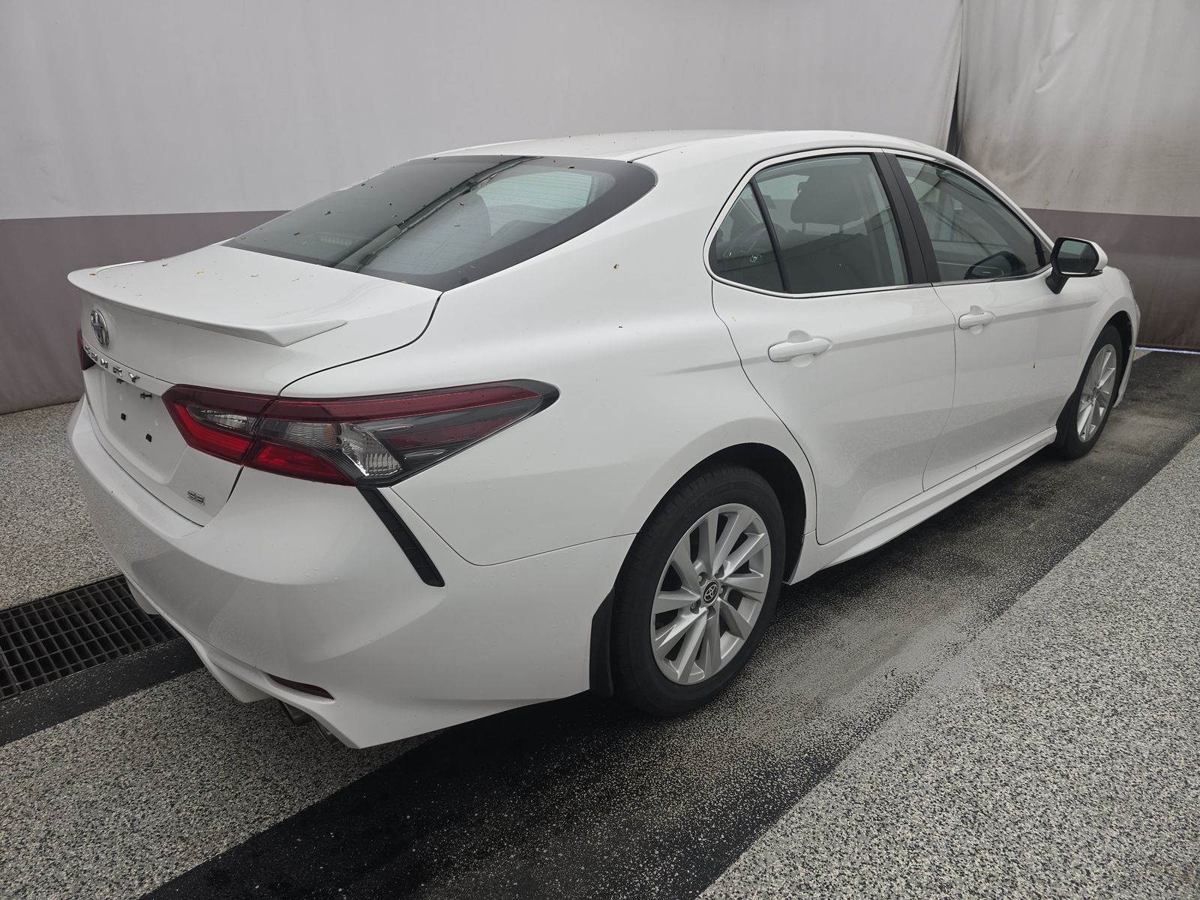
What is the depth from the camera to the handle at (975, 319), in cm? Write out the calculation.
Edges: (957, 321), (994, 314)
Physical size across the line of sight ≈ 12.2 cm
Size in the image = √((994 - 957)² + (321 - 314)²) = 38 px
Focal length ≈ 800 px
Distance from the camera = focal length · physical size / size in the image = 800 · 12.2 / 38 = 256.8 cm
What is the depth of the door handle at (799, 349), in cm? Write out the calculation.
Edges: (768, 355), (831, 342)
Physical size across the line of sight ≈ 15.6 cm
Size in the image = √((831 - 768)² + (355 - 342)²) = 64 px
Distance from the camera = focal length · physical size / size in the image = 800 · 15.6 / 64 = 195.0 cm
